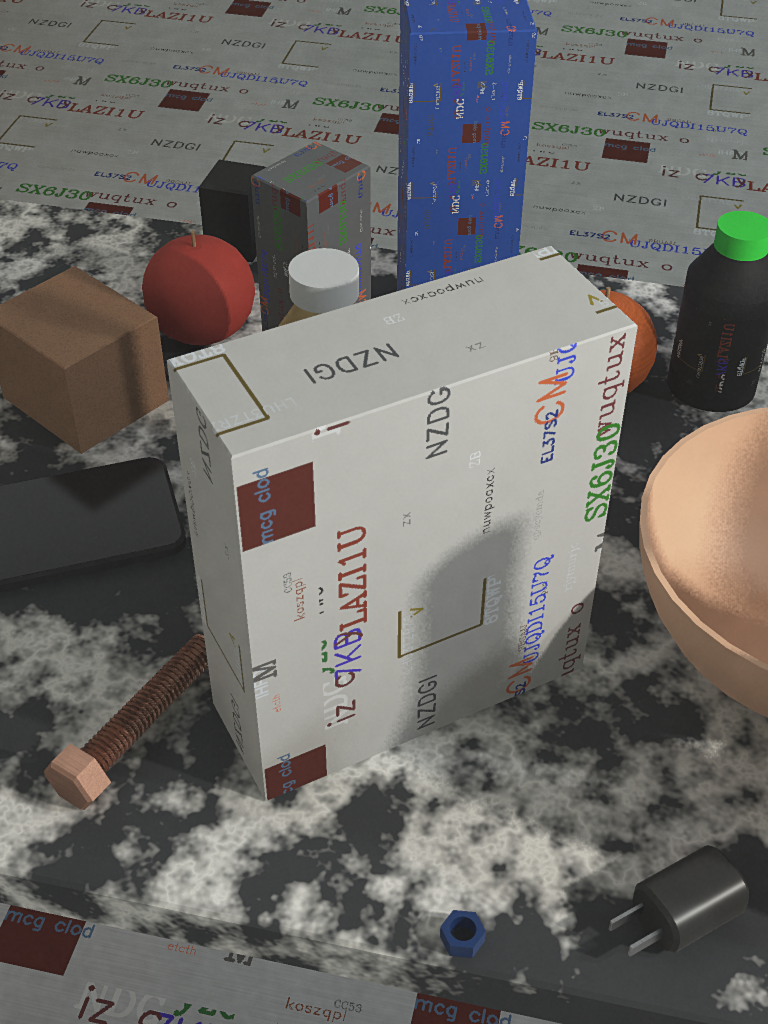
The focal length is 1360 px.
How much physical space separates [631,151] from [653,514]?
5.540 feet

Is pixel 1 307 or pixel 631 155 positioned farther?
pixel 631 155

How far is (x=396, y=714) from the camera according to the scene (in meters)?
0.611

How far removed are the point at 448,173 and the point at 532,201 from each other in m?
1.391

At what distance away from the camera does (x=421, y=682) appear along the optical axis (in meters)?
0.604

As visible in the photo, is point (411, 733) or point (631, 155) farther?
point (631, 155)

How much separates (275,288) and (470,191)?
140 mm

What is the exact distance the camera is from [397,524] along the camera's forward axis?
52.7 centimetres

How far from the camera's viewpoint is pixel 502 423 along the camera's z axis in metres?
0.519

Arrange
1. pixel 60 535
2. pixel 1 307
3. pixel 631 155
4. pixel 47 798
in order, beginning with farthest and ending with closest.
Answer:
1. pixel 631 155
2. pixel 1 307
3. pixel 60 535
4. pixel 47 798

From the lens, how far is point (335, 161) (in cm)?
67.2

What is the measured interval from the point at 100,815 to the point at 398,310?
26.0cm

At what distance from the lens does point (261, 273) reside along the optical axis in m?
0.701

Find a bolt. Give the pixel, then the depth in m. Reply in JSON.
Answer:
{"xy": [124, 728], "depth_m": 0.613}

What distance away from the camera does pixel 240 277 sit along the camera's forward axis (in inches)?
32.10

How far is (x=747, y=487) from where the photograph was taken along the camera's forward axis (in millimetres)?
700

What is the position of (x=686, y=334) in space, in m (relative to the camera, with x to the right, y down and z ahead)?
(0.173, -0.102, 0.781)

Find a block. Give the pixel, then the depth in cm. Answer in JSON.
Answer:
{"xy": [230, 205], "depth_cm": 88.4}

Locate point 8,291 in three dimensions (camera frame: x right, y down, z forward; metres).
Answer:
(-0.244, -0.143, 0.887)
